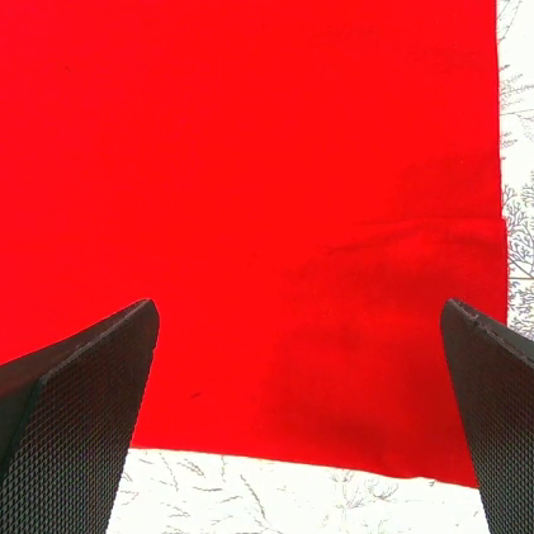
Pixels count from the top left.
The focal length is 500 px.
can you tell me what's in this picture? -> a bright red cloth lies on a white surface printed with thin plant-like drawings, with two dark textured gripper fingers reaching in from the lower corners.
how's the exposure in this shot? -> it's very bright, with the white areas looking washed out.
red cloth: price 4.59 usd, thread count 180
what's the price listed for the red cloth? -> 4.59 usd
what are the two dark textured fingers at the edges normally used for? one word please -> gripping
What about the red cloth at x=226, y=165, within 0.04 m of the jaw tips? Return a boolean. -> False
